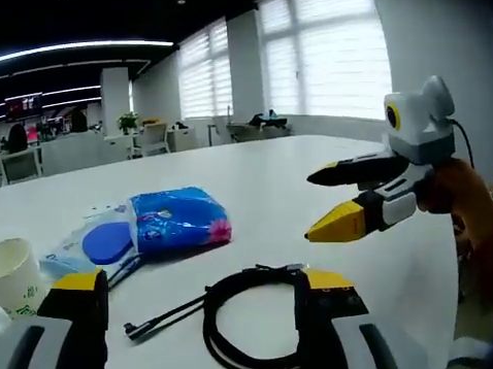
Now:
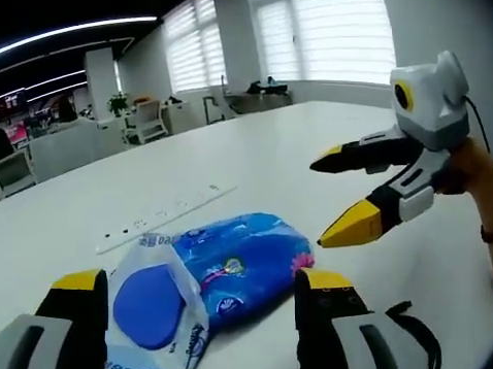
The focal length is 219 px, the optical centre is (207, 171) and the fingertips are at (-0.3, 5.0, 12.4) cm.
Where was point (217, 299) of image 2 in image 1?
[145, 229]
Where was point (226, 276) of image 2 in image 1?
[157, 218]
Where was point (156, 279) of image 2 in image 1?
[117, 228]
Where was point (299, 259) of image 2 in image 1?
[217, 222]
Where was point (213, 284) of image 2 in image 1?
[146, 221]
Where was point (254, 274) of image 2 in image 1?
[178, 222]
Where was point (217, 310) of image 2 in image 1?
[144, 235]
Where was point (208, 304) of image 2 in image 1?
[140, 232]
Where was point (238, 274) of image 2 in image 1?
[167, 219]
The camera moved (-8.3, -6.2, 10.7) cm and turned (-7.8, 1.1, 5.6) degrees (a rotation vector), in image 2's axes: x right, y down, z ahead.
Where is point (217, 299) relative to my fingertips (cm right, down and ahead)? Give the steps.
Match in image 1: (145, 229)
Lens distortion: too large to triangulate
Depth by eye ≈ 15.8 cm
Right of the camera ≈ 0.8 cm
Down from the camera ≈ 10.5 cm
Offset = (right, down, depth) - fingertips = (0.8, 10.5, 15.8) - (-0.3, 5.0, 12.4) = (1.1, 5.5, 3.4) cm
Between the fingers? no
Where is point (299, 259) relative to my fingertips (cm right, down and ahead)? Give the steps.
Match in image 1: (217, 222)
Lens distortion: too large to triangulate
Depth by eye ≈ 19.8 cm
Right of the camera ≈ 9.4 cm
Down from the camera ≈ 8.9 cm
Offset = (right, down, depth) - fingertips = (9.4, 8.9, 19.8) - (-0.3, 5.0, 12.4) = (9.7, 3.9, 7.4) cm
Between the fingers? no
